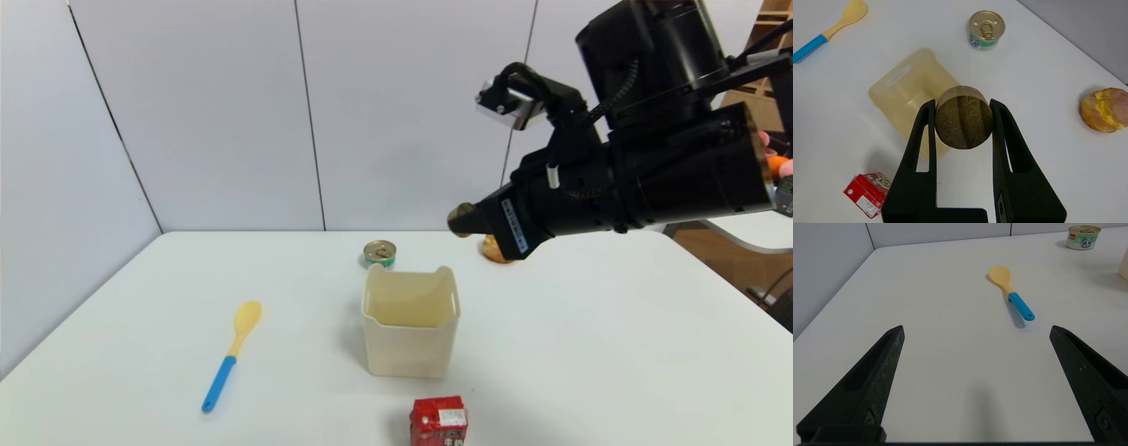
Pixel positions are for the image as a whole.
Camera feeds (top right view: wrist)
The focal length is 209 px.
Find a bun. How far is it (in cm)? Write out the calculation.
Location: (1110, 109)
Edge pixels: (1104, 89), (1115, 131)
Size in the image = sqrt((1115 - 1104)^2 + (131 - 89)^2) = 43 px
Actual size: about 7.4 cm
Depth = focal length * actual size / size in the image = 209 * 7.4 / 43 = 36.0 cm
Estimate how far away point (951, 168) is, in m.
0.35
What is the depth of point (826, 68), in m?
0.38
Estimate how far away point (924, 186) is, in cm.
6.0
